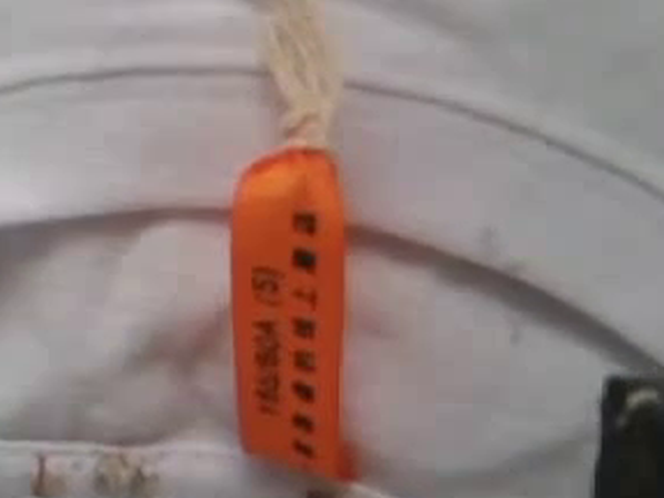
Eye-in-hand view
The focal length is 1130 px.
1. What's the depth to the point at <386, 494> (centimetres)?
about 15.9 cm
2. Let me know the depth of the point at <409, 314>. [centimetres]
about 15.3 cm
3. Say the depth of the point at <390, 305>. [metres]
about 0.153 m
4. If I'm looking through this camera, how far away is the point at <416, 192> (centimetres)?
about 14.8 cm
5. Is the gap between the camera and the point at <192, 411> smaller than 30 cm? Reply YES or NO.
YES
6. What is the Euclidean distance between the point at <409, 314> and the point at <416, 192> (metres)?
about 0.017 m
